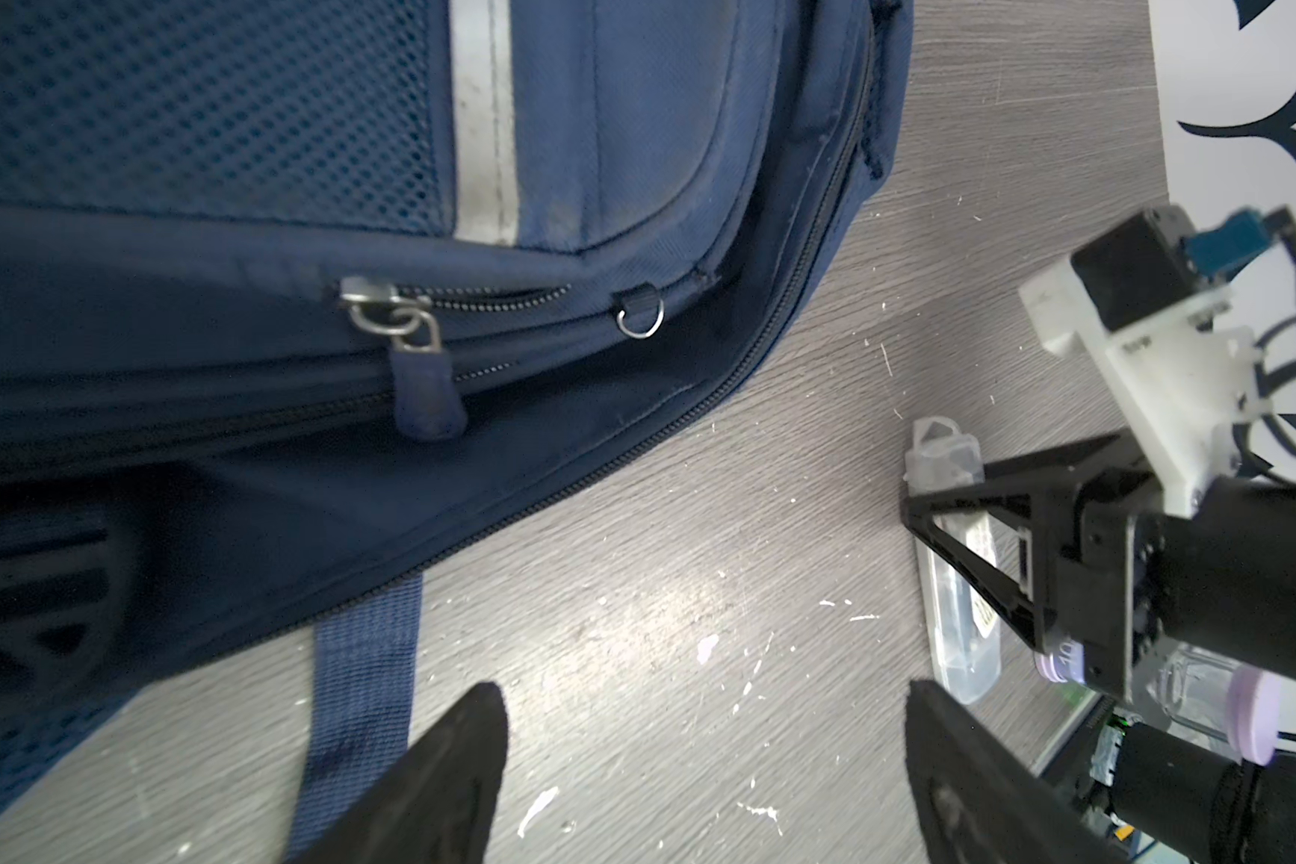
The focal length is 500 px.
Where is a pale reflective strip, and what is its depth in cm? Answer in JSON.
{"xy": [480, 216], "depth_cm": 9.5}
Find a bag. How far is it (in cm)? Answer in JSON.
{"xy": [380, 256], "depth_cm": 8.6}
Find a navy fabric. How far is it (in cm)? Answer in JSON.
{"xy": [365, 639], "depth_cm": 14.2}
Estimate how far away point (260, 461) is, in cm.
10.7
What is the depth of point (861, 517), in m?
0.245
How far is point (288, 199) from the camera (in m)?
0.077
